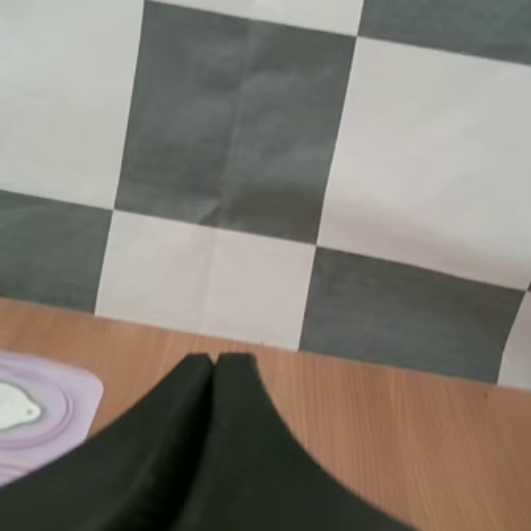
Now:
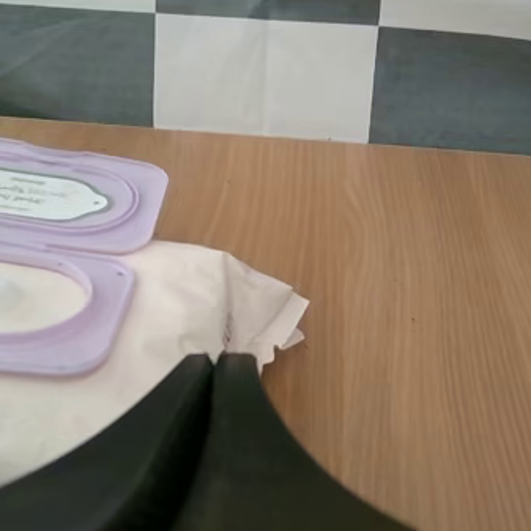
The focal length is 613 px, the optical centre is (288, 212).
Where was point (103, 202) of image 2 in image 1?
[36, 412]
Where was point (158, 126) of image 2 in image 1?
[99, 314]
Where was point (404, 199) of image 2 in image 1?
[326, 414]
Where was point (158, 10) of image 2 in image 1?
[116, 207]
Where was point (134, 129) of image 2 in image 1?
[75, 315]
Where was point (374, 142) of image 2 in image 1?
[303, 350]
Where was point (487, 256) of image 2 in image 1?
[400, 482]
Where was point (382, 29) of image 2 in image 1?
[319, 248]
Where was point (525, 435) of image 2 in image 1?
out of view
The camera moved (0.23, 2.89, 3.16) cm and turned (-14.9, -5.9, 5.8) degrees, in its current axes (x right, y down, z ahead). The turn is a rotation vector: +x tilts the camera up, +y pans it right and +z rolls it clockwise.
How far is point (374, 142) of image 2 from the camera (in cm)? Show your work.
Same point in image 1: (303, 350)
Lens distortion: small
Corrected for the turn = (303, 350) rotated by (14.9, 5.9, -5.8) degrees = (371, 184)
Shift in y = 184 - 142 = 42 px
Pixels from centre = 184 - 212 = -28 px
Depth = (focal length × move down - pixels from centre × move ahead) / shift = (613 × 2.89 - (-28) × 3.16) / 42 = (1771.57 - (-88.48)) / 42 = 1860.05 / 42 = 44.3 cm
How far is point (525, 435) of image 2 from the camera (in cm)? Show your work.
Same point in image 1: out of view, so can't triangulate
Depth ≈ 24.3 cm
